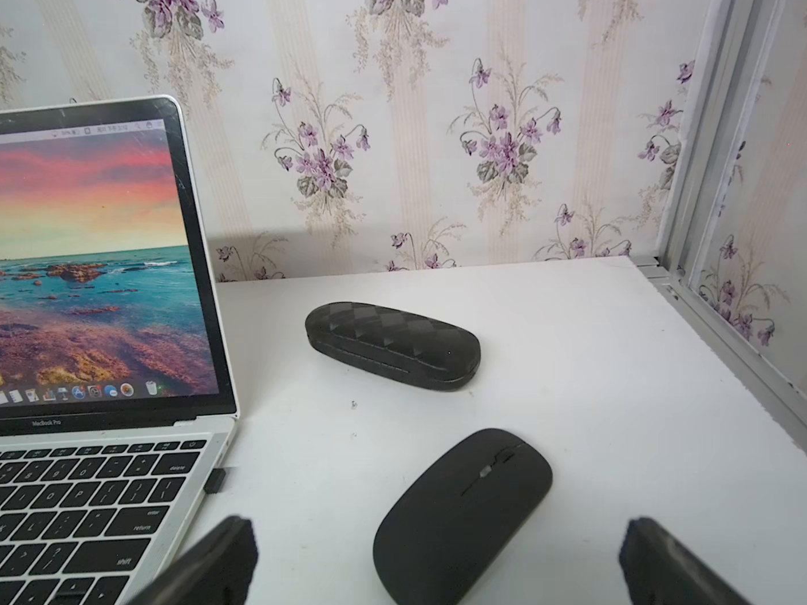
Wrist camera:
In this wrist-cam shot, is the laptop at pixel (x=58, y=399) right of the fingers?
No
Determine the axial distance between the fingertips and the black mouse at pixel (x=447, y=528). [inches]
2.7
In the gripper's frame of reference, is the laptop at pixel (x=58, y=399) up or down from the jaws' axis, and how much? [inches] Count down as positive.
3.7
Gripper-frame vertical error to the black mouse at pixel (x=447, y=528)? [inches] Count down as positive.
3.5
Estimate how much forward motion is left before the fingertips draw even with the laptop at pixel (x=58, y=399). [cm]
16.9
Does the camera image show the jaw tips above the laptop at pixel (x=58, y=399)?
No
